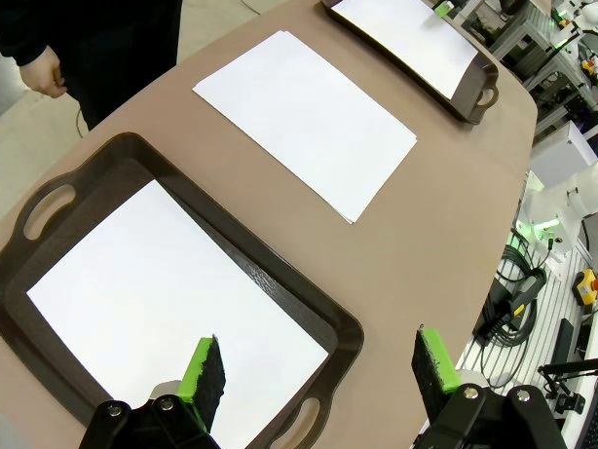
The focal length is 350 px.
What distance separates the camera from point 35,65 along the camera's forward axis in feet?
1.465

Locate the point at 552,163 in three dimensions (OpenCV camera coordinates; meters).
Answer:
(1.585, -0.389, 1.778)

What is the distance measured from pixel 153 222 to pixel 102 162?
0.329ft

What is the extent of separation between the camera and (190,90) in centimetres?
46.3

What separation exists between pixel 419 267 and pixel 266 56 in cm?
40.3

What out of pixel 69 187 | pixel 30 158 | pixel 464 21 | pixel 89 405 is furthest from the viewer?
pixel 464 21

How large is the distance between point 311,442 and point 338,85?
0.517 m

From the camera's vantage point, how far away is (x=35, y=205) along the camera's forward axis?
32.6 cm

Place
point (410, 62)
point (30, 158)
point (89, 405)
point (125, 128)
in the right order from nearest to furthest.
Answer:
point (89, 405)
point (125, 128)
point (410, 62)
point (30, 158)

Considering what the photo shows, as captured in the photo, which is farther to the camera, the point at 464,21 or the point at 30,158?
the point at 464,21

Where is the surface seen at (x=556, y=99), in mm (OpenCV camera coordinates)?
(1850, -903, 1936)

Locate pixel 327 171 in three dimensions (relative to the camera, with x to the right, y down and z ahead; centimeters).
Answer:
(4.0, -7.3, 48.6)

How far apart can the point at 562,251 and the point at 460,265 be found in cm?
55.6

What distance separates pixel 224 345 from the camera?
36.9cm

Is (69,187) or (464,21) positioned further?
(464,21)

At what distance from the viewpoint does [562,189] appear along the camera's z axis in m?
0.710

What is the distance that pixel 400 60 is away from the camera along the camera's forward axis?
57.9cm

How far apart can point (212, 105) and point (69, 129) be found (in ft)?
3.895

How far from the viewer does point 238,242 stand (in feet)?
1.328

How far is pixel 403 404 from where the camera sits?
1.352 ft

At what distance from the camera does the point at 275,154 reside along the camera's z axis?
0.470 metres

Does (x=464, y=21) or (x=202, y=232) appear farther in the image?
(x=464, y=21)

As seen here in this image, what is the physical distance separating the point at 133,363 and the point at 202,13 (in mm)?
1912
